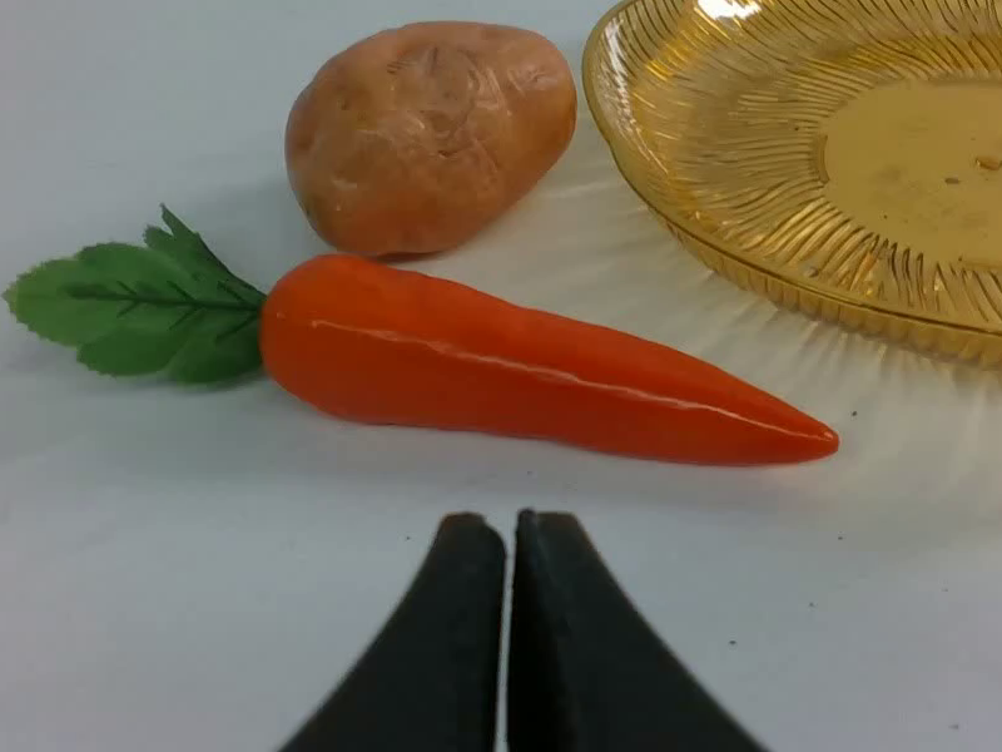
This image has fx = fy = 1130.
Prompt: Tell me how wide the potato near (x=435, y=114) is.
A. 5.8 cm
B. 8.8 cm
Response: B

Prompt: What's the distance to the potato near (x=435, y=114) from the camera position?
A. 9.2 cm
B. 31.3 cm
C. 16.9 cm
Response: B

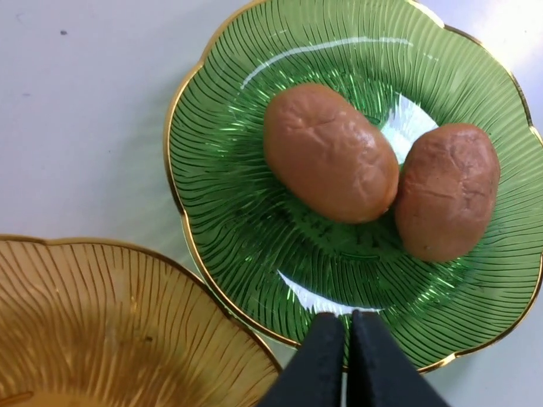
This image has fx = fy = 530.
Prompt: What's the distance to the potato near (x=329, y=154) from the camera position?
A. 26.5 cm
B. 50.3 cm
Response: A

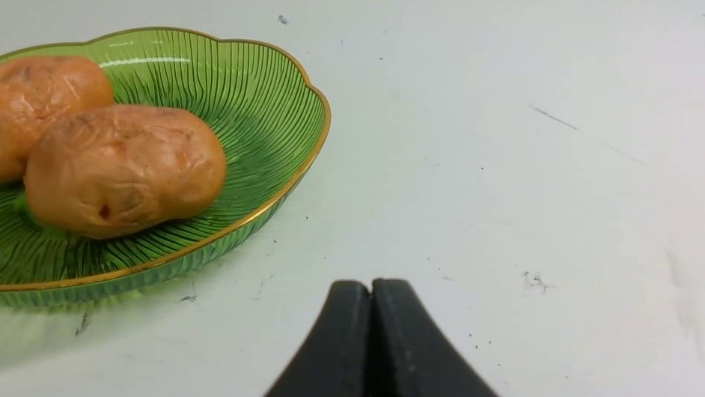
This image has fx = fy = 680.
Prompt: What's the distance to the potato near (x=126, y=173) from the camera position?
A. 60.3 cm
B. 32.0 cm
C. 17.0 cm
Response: B

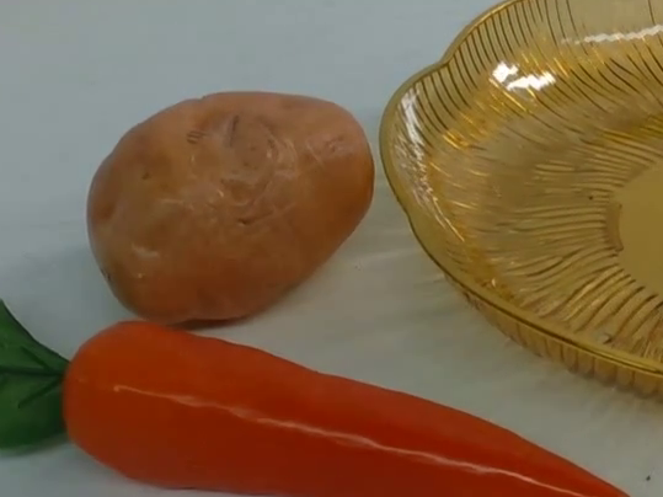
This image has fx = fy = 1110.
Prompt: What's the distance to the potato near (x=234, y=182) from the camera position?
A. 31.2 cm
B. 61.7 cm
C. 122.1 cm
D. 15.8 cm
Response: A

